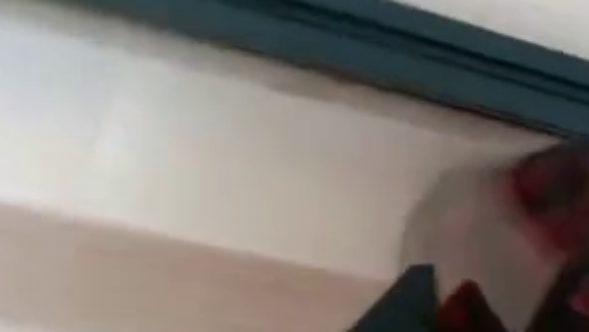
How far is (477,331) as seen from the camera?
9.2cm

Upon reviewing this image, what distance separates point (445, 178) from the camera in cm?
18.2

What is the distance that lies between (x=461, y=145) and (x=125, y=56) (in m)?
0.10

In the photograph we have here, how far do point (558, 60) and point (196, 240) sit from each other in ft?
0.35

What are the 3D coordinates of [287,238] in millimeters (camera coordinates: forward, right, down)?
(180, -1, 20)

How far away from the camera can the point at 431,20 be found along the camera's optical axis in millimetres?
159

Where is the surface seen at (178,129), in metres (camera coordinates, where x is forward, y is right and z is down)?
(0.177, -0.030, -0.010)

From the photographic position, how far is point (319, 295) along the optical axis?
180 mm

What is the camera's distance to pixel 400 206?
0.596 ft

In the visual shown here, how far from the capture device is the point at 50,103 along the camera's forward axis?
0.17 meters

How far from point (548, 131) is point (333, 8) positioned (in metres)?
0.07

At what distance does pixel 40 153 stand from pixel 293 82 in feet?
0.22

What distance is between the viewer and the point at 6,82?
0.571 feet

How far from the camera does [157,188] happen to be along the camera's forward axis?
0.18 metres

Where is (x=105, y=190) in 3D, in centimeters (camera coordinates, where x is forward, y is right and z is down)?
(17.6, -4.8, 0.7)

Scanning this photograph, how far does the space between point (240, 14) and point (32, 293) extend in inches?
3.51

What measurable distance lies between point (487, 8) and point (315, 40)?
51 mm

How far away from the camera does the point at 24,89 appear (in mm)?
174
